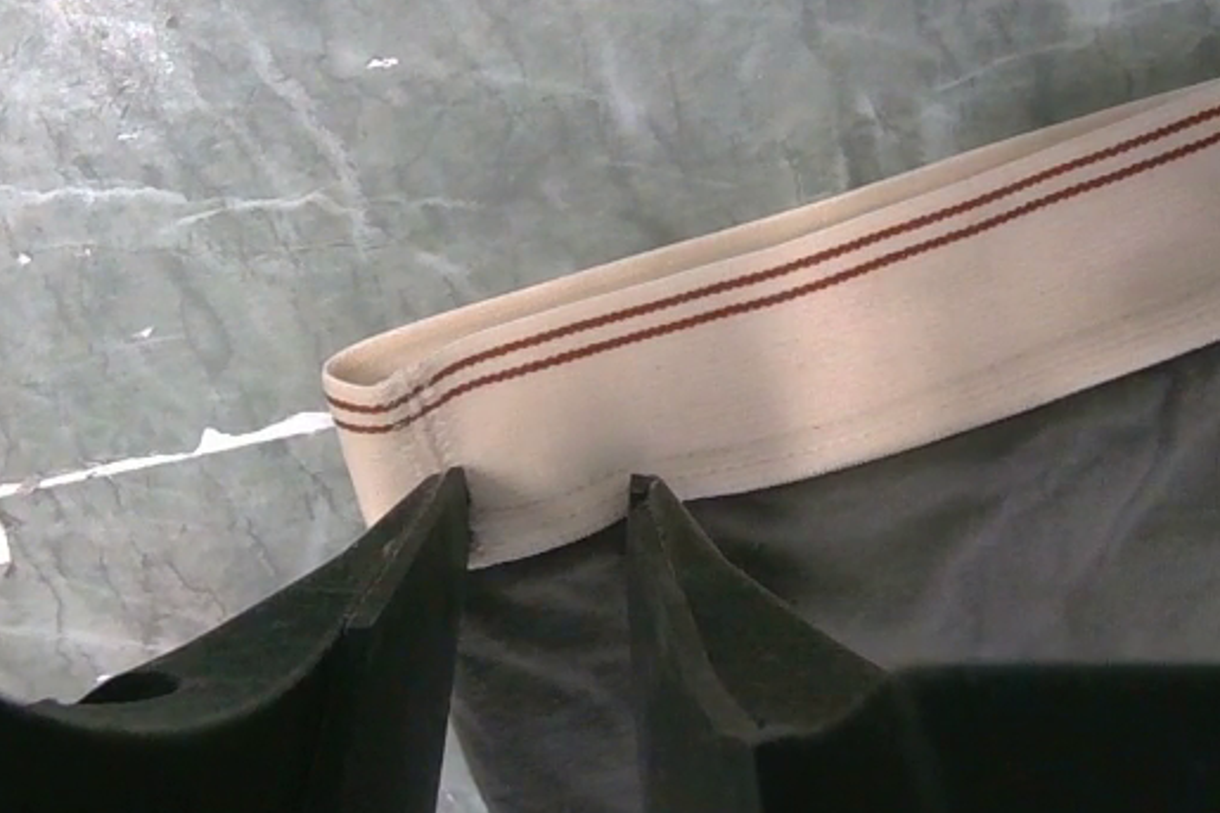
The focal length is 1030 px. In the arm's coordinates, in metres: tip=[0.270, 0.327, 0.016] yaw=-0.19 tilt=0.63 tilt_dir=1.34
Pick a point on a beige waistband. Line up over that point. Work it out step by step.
Beige waistband: at (740, 361)
Spot straight below the gripper: (541, 485)
Offset right in the image ~ 0.029 m
Offset up in the image ~ 0.019 m
Image right, in the arm's axes = (cos(yaw), sin(yaw)) = (cos(-0.19), sin(-0.19)) = (0.982, -0.189)
Image up, in the arm's axes = (-sin(yaw), cos(yaw)) = (0.189, 0.982)
Move = offset right * image right + offset up * image up = 0.029 * (0.982, -0.189) + 0.019 * (0.189, 0.982) = (0.032, 0.013) m
New position = tip + move = (0.270, 0.327) + (0.032, 0.013) = (0.302, 0.340) m
Distance to move = sqrt(0.032**2 + 0.013**2) = 0.035 m
Lined up before moving (within 0.02 m)? 0.035 >= 0.02, so no
